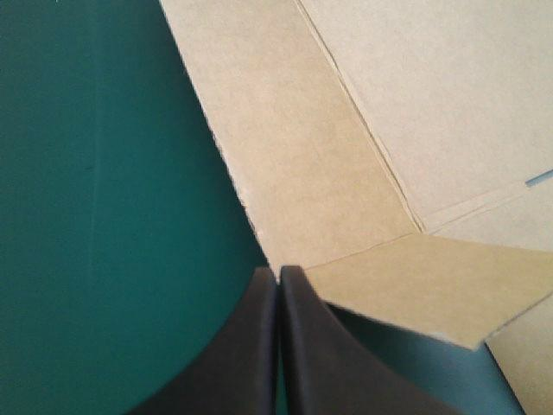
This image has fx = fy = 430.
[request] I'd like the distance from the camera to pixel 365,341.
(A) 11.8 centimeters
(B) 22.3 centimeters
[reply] (B)
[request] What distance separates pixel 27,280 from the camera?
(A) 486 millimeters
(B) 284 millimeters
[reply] (B)
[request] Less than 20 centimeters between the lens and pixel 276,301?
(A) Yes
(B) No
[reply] (A)
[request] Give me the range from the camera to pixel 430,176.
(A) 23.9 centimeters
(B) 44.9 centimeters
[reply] (A)
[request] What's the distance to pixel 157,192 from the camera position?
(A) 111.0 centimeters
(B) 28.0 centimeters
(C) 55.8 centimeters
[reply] (B)
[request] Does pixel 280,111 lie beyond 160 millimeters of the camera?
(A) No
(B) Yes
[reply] (B)
